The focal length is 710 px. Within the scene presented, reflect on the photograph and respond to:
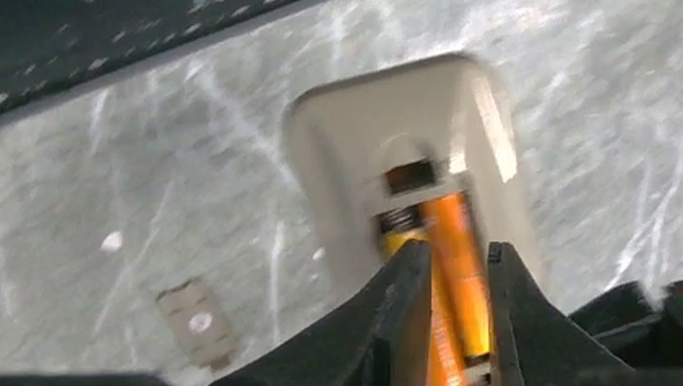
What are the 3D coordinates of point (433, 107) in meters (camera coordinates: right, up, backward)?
(0.020, 0.018, -0.148)

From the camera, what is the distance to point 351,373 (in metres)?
0.08

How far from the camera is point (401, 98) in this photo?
149 mm

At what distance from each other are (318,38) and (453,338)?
0.718 ft

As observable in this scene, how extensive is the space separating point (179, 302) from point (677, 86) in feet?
1.09

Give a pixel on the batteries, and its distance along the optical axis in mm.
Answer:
[459, 242], 157 mm

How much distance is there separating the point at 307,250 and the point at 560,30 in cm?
19.1

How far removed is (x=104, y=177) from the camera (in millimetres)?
357

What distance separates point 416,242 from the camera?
15.0 cm

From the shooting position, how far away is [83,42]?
1.065 feet

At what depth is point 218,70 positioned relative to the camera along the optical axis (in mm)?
347

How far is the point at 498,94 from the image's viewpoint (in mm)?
151

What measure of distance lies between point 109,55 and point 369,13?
0.391 ft

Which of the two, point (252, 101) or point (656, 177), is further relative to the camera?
point (656, 177)

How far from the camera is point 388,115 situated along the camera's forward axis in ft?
0.49

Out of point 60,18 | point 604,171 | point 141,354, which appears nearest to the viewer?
point 60,18

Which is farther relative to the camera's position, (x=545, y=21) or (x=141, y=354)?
(x=141, y=354)

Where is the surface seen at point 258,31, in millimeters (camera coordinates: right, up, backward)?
(-37, 76, -343)
